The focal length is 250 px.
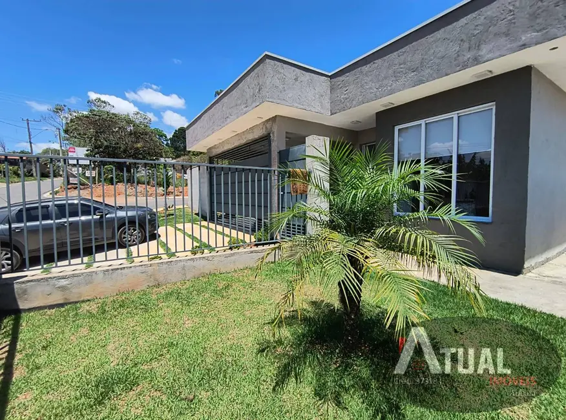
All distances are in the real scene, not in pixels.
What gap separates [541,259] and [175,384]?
669 cm

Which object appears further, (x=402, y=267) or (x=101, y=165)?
(x=101, y=165)

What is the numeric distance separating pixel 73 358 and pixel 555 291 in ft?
20.2

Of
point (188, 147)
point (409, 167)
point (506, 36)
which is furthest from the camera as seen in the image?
point (188, 147)

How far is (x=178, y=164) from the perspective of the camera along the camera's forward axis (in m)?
4.21

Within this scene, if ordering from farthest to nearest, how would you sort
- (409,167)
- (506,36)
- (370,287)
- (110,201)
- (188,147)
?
(110,201)
(188,147)
(506,36)
(409,167)
(370,287)

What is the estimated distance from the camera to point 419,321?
140 centimetres

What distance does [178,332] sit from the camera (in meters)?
2.79

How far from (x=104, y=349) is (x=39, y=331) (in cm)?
102

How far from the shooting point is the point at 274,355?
238cm

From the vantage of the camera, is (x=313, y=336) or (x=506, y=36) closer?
(x=313, y=336)

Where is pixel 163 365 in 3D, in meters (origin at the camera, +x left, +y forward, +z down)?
(1.06, 2.25, 1.38)

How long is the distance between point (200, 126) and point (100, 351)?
30.8ft

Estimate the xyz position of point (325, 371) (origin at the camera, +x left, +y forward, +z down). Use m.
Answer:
(-0.36, 2.16, 1.38)

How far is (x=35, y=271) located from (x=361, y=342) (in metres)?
4.36

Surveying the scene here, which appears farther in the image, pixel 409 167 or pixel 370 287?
pixel 409 167

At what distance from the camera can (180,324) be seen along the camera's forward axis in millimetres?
2969

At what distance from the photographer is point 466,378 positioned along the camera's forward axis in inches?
80.3

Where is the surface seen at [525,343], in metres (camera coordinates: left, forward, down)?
(-2.33, 2.44, 1.28)

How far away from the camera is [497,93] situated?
15.4ft

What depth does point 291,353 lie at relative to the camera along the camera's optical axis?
2393mm

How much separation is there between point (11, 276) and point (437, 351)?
5.10m

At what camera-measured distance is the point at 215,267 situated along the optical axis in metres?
4.57
